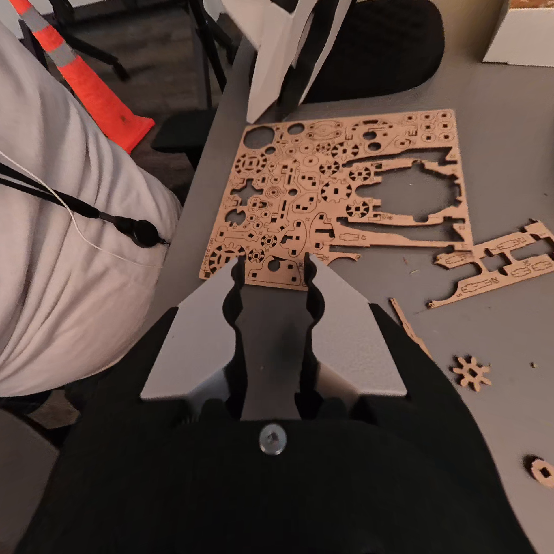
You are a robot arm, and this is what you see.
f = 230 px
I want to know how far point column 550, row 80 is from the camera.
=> 18.4 centimeters
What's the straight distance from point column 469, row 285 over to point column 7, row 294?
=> 33.6 centimeters
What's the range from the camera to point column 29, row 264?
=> 20.1 centimeters
